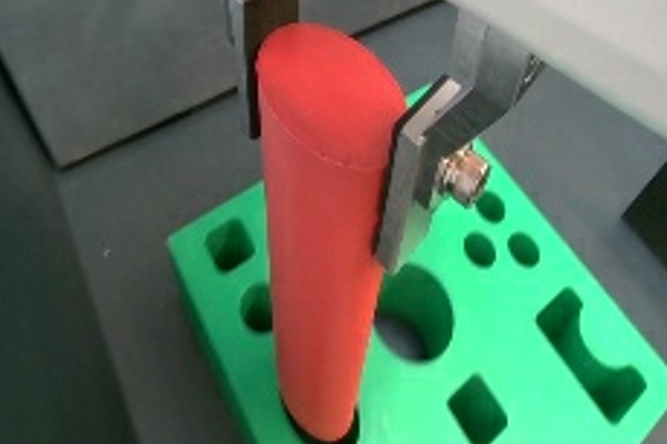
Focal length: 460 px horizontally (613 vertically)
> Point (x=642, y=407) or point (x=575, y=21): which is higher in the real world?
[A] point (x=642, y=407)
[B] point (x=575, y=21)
B
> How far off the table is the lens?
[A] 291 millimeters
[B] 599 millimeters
A
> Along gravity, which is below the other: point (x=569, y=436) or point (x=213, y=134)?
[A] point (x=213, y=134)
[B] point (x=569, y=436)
A
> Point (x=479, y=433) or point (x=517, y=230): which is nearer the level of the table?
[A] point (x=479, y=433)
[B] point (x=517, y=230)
A
